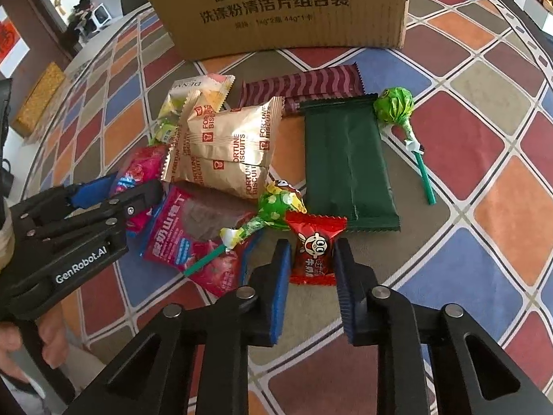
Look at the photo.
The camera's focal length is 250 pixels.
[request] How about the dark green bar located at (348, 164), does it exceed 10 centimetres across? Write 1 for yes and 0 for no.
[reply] 0
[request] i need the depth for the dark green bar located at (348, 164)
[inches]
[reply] Around 5.4 inches
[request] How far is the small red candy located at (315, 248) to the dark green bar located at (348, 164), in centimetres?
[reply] Around 5.1 centimetres
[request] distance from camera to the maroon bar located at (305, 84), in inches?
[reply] Around 6.8 inches
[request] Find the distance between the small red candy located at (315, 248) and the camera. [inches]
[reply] Around 4.4 inches
